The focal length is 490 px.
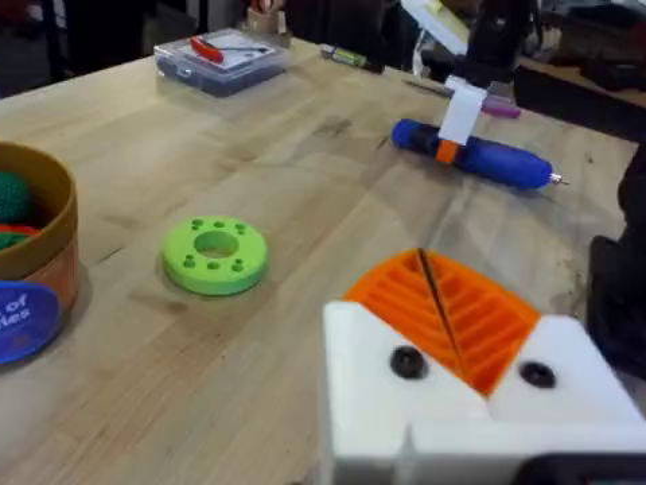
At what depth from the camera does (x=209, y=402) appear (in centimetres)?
31.2

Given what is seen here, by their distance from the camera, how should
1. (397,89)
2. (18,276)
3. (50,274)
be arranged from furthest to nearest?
(397,89) > (50,274) > (18,276)

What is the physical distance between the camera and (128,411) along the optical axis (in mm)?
296

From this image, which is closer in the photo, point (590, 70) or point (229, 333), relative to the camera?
point (229, 333)

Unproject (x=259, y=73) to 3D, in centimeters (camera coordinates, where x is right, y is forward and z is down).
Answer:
(-10.2, 77.4, -26.7)

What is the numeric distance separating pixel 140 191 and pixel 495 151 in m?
0.428

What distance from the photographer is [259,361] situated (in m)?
0.345

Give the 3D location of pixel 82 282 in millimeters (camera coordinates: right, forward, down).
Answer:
(-187, 374, 31)

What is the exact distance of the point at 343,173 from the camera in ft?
1.937

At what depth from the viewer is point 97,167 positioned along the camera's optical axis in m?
0.507

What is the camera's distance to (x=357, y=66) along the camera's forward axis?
3.056 feet

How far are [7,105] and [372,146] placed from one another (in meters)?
0.459

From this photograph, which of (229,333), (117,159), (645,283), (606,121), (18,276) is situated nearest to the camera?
(18,276)

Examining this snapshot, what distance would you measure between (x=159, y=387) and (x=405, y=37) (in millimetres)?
1468

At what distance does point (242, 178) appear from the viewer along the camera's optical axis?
0.541 m

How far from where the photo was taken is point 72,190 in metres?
0.301

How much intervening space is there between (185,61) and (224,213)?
1.122 ft

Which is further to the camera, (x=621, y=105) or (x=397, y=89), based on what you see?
(x=621, y=105)

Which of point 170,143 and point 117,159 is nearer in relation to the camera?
point 117,159

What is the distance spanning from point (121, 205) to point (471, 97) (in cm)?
40.2

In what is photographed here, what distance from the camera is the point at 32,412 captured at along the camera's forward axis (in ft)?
0.928

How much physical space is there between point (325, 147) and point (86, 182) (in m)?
0.293

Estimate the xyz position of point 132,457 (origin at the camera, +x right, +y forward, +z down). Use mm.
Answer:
(-109, 273, 122)
